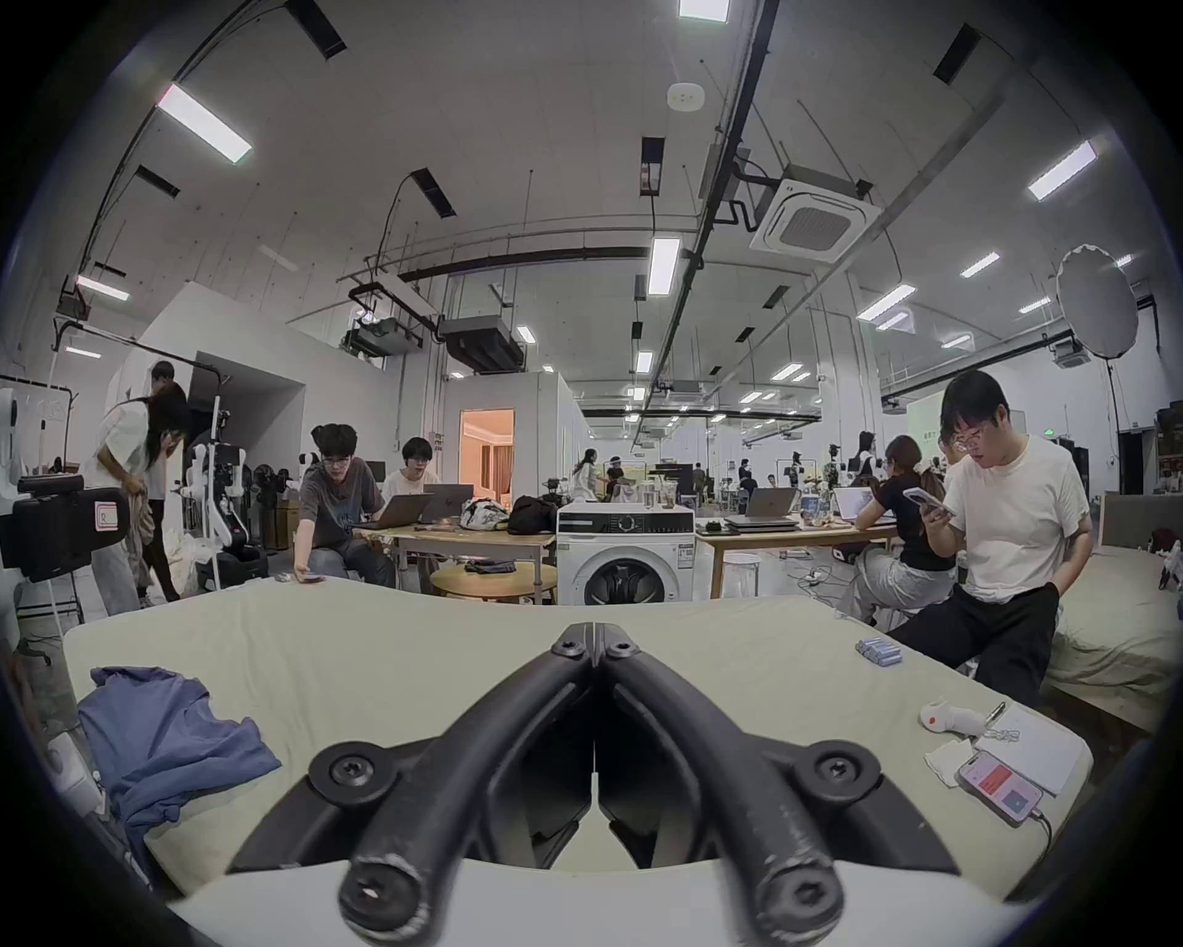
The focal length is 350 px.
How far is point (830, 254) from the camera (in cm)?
253.1
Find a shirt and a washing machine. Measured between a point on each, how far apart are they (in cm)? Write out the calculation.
Shirt: at (334, 504), depth: about 155.5 cm
Washing machine: at (621, 553), depth: about 142.5 cm
Offset across the image: about 151.5 cm
Depth offset = 155.5 - 142.5 = 13.0 cm
Straight-line distance = sqrt(offset across the image^2 + depth offset^2) = sqrt(151.5^2 + 13.0^2) = 152.1 cm
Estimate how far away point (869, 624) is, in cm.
125.6
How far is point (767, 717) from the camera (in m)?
0.438
